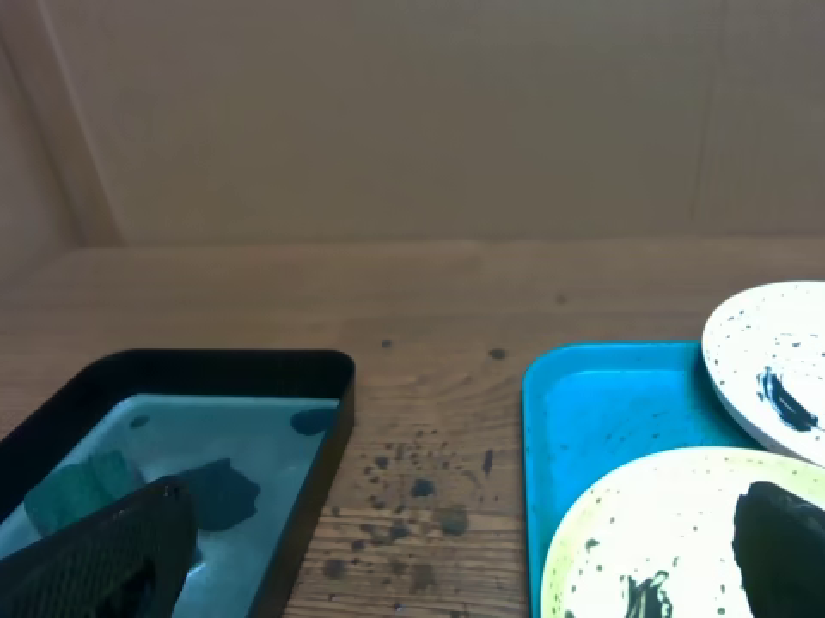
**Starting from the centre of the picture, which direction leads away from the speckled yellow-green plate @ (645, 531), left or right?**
left

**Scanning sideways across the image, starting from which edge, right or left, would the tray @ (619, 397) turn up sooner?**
right

